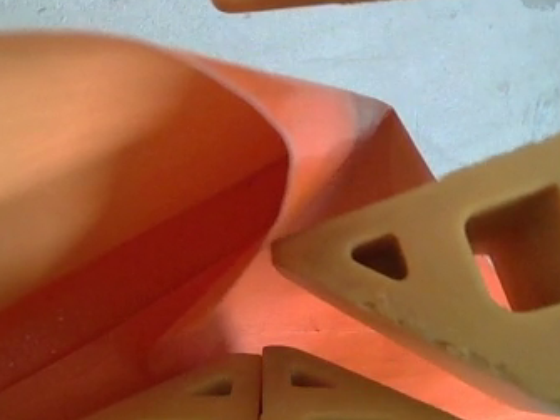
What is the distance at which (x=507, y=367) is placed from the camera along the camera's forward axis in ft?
0.205

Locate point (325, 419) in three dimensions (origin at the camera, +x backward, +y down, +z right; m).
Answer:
(-0.074, 0.023, 0.005)

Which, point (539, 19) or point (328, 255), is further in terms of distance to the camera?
point (539, 19)

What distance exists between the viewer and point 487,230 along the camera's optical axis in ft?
0.241

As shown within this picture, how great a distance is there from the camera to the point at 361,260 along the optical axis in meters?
0.074

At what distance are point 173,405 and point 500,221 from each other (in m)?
0.042

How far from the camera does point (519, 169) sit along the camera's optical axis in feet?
0.215

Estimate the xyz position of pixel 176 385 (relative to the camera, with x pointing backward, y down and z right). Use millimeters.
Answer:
(-82, 21, -13)

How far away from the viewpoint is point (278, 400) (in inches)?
3.05

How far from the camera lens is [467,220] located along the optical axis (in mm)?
67

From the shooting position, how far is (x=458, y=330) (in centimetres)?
6.5

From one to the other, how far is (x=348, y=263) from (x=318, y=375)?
2.0 cm

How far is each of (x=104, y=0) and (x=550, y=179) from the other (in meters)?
0.214

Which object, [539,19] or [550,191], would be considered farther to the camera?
[539,19]

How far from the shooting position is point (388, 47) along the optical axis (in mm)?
311

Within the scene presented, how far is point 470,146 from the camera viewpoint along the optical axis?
335 millimetres

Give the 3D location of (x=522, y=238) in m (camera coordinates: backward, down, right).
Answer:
(-0.074, 0.003, 0.027)

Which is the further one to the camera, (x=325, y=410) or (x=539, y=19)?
(x=539, y=19)
